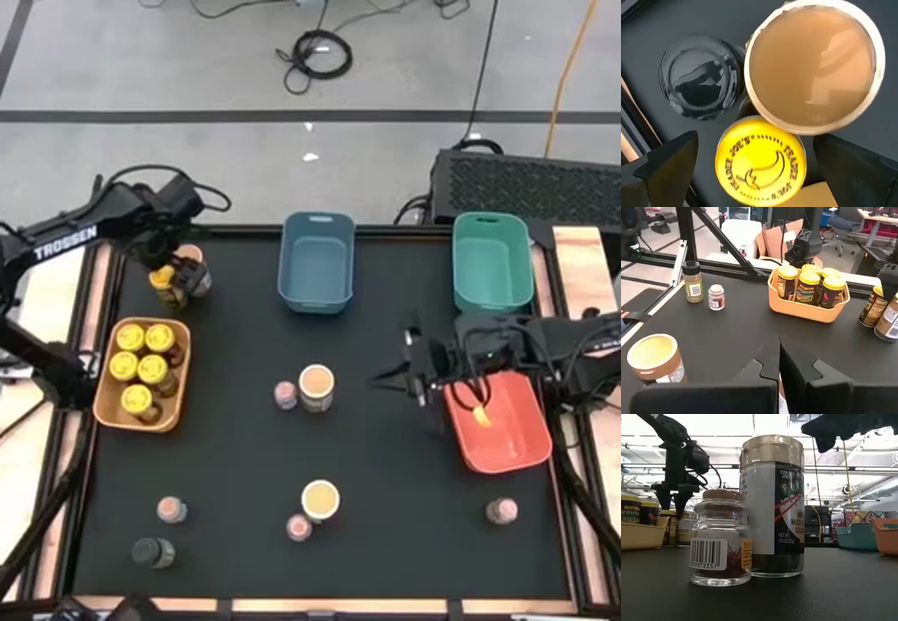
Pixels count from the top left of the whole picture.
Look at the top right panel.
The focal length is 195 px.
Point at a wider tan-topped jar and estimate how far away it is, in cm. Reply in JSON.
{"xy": [813, 63], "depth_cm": 7.9}
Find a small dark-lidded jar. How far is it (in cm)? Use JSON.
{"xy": [701, 75], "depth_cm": 9.6}
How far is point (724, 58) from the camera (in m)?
0.093
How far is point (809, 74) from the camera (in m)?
0.080
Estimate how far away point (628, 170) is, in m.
0.063
